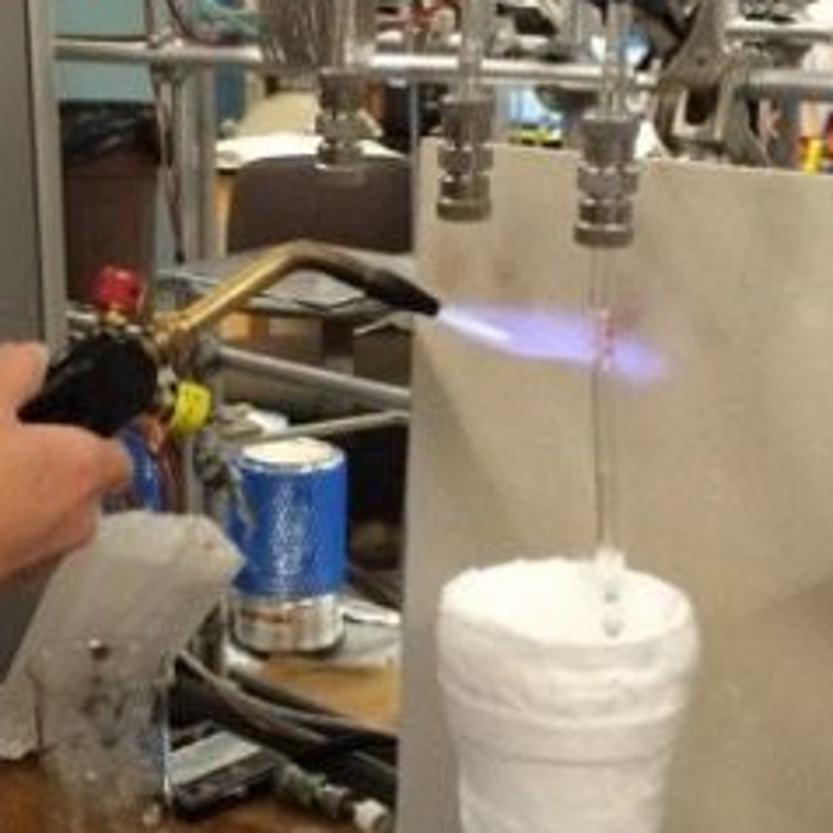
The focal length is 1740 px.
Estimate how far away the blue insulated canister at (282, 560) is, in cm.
166.4
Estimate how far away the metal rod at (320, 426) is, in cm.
190.5
